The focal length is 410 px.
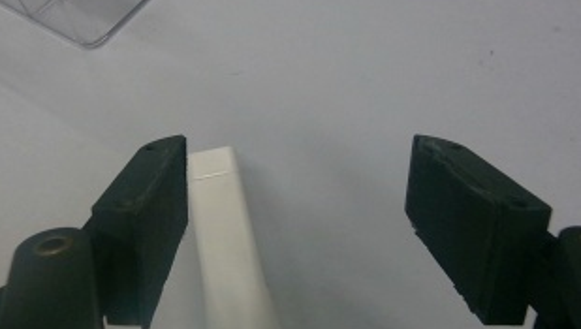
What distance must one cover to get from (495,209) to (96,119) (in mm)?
161

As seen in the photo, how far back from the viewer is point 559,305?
0.212ft

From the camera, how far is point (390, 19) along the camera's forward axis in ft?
0.702

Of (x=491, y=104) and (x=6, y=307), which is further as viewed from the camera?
(x=491, y=104)

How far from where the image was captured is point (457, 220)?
0.082 m

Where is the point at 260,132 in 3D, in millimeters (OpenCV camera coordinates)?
(-13, -14, 179)

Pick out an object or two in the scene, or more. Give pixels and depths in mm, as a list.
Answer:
- white bar [234,262]: 132 mm

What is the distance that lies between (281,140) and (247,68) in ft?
0.139

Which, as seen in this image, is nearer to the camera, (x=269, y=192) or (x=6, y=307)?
(x=6, y=307)

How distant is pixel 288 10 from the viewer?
0.696 ft

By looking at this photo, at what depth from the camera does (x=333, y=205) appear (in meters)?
0.167

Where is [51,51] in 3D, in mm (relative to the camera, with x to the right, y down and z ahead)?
(-118, -56, 190)

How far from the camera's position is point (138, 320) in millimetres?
67

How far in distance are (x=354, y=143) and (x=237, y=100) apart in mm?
56

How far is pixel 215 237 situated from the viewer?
0.133 m

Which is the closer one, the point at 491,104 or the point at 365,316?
the point at 365,316

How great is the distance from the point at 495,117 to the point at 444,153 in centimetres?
12.0

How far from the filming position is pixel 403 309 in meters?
0.152
